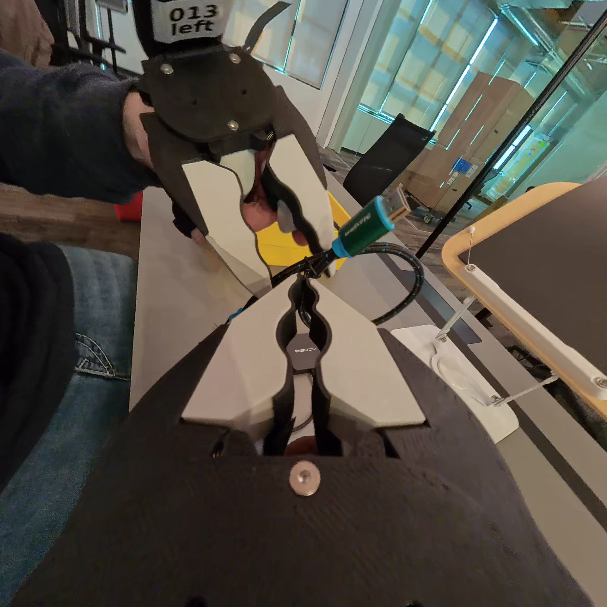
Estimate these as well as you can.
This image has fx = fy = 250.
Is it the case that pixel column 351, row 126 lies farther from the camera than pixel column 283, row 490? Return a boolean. True
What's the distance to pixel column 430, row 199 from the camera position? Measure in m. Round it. Roughly 3.6 m from the viewpoint.
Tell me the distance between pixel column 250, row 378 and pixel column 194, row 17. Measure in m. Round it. Somewhere around 0.2 m.
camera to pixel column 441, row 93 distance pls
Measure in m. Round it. That's 4.8 m.
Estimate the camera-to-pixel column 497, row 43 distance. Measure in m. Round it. It's 4.3 m away.
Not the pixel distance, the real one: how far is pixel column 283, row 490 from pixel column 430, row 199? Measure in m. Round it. Around 4.3 m.
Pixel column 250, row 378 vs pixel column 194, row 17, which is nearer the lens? Pixel column 250, row 378 is closer to the camera.
